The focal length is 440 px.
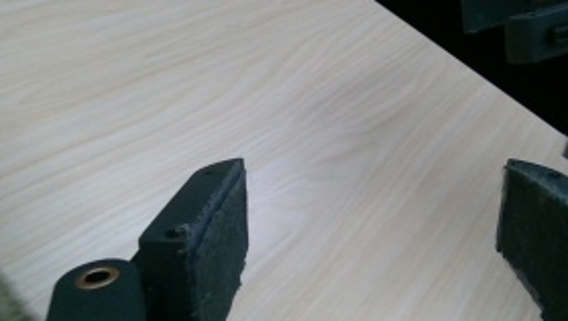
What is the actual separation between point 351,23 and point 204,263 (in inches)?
18.70

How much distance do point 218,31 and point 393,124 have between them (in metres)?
0.188

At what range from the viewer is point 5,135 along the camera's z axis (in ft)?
0.988

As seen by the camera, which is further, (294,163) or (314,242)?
(294,163)

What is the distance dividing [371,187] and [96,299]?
0.983 ft

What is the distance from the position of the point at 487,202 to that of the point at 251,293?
22.6 cm

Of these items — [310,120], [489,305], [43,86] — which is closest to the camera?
[489,305]

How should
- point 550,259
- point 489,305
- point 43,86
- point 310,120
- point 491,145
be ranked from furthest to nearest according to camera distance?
point 491,145 → point 310,120 → point 43,86 → point 489,305 → point 550,259

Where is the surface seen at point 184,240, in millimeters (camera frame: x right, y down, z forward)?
(-15, 12, 69)

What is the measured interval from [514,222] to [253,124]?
0.284 m

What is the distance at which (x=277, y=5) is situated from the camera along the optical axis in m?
0.490

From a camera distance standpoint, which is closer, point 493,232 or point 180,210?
point 180,210

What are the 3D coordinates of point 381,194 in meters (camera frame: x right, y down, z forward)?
(0.078, 0.027, 0.345)

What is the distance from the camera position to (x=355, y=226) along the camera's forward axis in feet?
1.044

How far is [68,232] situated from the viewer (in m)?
0.268

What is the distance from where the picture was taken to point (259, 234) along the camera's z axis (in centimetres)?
29.6

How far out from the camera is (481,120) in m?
0.447

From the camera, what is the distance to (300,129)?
1.214ft

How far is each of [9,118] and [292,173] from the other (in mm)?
190

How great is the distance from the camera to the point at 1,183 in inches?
10.96

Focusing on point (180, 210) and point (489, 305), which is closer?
point (180, 210)

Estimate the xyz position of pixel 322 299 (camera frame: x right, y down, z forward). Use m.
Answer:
(0.025, 0.087, 0.276)

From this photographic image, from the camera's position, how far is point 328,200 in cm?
32.9
